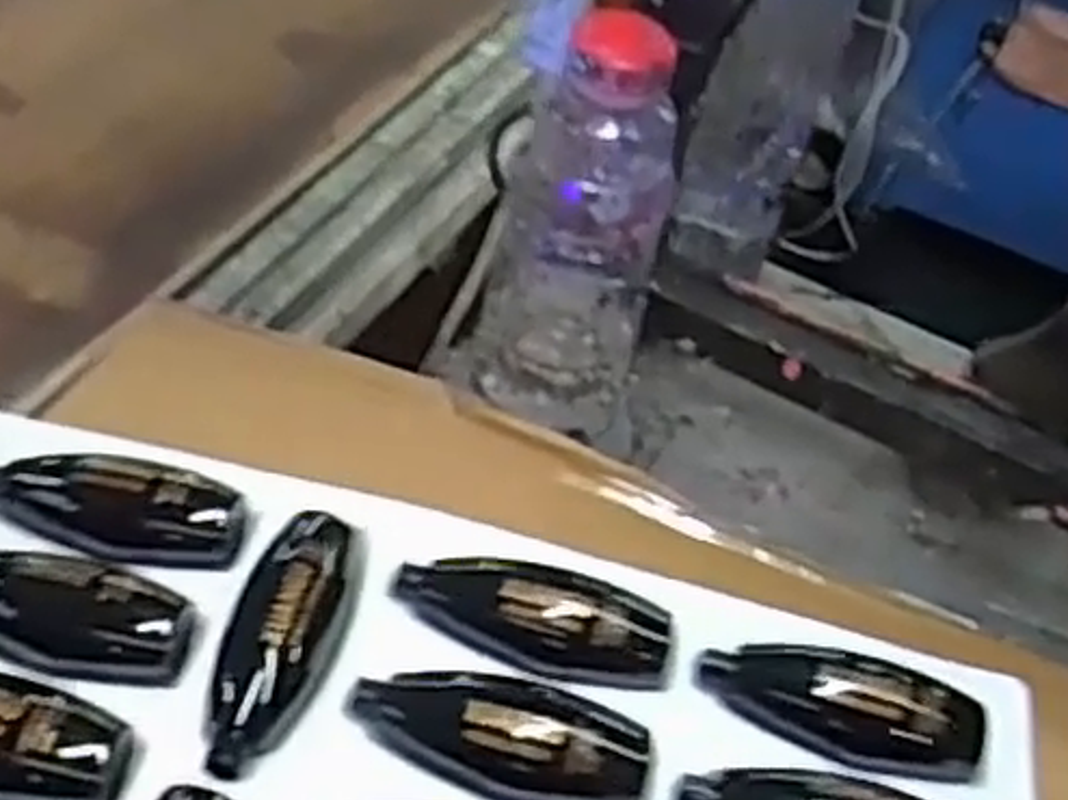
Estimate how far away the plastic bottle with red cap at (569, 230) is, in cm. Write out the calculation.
Endpoints: (626, 8), (541, 427)
True size ≈ 17.2 cm
Apparent size = √((626 - 541)² + (427 - 8)²) = 428 px
Focal length ≈ 1410 px
Depth = focal length × true size / apparent size = 1410 × 17.2 / 428 = 56.7 cm
